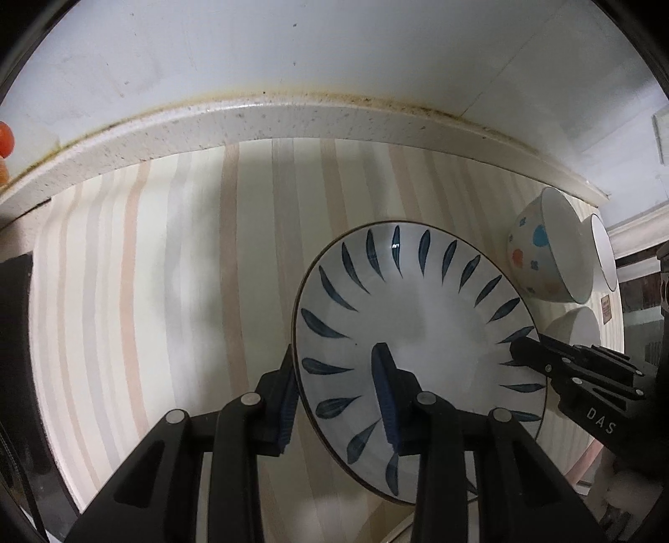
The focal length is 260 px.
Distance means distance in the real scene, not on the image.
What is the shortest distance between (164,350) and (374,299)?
0.16m

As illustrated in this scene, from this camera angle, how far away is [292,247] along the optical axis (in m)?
0.20

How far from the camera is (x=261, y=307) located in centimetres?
18.3

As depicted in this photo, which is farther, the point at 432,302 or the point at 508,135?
the point at 508,135

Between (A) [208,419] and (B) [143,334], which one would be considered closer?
(A) [208,419]

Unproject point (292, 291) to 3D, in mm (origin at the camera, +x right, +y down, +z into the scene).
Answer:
(-33, 8, 190)

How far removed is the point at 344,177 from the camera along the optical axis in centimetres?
22.0

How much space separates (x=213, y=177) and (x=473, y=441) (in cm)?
24.7

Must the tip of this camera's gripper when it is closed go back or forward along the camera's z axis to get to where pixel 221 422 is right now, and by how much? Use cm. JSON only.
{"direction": "back", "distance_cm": 6.8}

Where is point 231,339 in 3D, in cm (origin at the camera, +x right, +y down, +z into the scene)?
(-7.7, 4.3, 17.4)

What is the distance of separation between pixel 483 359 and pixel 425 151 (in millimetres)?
220

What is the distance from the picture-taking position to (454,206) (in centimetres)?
24.2

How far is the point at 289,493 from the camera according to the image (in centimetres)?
15.1

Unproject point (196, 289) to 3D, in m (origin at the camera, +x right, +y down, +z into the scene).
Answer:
(-0.107, 0.007, 0.176)

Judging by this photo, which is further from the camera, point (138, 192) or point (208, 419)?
point (138, 192)

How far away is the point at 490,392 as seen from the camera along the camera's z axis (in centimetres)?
15.1

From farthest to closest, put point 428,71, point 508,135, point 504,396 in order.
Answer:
point 508,135, point 428,71, point 504,396

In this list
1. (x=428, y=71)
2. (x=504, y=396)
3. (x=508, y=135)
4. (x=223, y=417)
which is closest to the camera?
(x=223, y=417)

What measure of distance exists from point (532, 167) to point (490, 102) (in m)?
0.17

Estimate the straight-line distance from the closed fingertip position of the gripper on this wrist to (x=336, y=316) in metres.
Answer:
0.02

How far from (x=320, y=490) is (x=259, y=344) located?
132 mm

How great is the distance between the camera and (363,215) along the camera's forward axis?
216 mm

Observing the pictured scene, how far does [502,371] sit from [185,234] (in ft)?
0.89

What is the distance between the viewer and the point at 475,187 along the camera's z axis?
0.843 ft

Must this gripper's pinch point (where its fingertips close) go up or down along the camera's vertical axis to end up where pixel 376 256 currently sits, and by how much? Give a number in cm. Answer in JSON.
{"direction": "up", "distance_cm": 5.1}

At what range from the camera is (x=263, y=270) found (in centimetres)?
18.9

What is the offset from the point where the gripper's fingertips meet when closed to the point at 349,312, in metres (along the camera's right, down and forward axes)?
(0.008, -0.015, 0.025)
